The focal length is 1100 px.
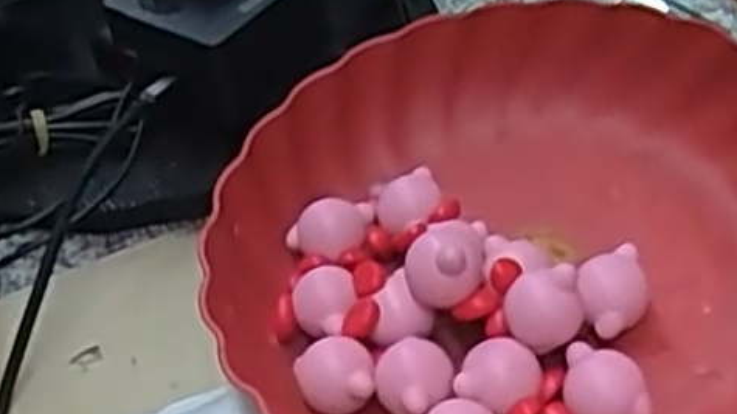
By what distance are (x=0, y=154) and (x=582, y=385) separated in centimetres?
30.4

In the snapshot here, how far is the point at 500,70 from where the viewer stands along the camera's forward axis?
515mm

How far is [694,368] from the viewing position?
0.405 meters

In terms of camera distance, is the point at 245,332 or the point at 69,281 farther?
the point at 69,281

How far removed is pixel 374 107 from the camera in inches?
19.56

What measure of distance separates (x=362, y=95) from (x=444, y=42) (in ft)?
0.161

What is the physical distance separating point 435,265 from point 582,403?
0.239 ft

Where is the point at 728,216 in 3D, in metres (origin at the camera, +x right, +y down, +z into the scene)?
(0.149, 0.004, 0.448)

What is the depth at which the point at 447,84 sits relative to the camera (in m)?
0.509

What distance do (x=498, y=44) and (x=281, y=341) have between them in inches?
7.11

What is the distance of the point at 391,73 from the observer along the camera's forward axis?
504mm

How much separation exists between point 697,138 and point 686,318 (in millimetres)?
99

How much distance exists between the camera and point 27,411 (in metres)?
0.443

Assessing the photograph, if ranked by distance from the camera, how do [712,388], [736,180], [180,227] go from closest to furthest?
1. [712,388]
2. [736,180]
3. [180,227]

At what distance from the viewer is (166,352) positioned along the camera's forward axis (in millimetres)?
452

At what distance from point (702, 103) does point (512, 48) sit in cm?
9.2

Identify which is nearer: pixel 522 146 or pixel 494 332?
pixel 494 332

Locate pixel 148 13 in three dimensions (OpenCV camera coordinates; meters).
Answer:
(-0.099, -0.087, 0.504)

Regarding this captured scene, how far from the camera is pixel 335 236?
47.1cm

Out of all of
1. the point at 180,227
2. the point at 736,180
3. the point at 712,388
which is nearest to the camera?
the point at 712,388

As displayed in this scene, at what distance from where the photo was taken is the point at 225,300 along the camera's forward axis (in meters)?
0.426

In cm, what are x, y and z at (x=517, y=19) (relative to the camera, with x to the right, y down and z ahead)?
(7.1, -8.9, 52.1)

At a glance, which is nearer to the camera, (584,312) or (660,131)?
(584,312)
